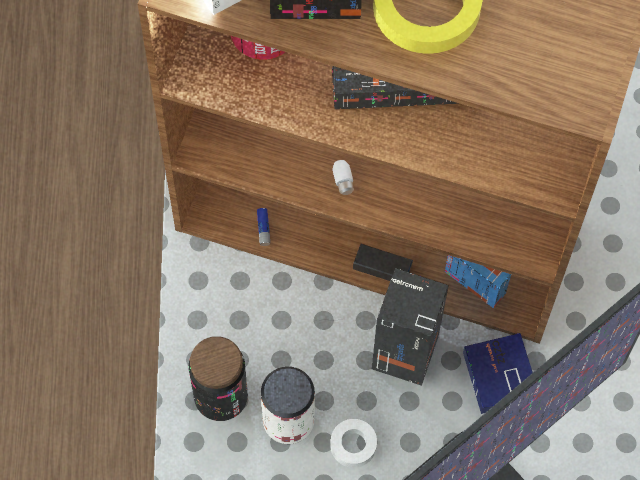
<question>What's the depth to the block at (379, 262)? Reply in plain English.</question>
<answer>Approximately 240 cm.</answer>
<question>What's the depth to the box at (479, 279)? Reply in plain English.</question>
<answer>Approximately 236 cm.</answer>
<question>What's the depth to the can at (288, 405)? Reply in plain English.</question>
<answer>Approximately 223 cm.</answer>
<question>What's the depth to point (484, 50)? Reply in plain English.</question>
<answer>Approximately 188 cm.</answer>
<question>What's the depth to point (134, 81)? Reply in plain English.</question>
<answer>Approximately 360 cm.</answer>
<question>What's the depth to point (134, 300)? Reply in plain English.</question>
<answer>Approximately 342 cm.</answer>
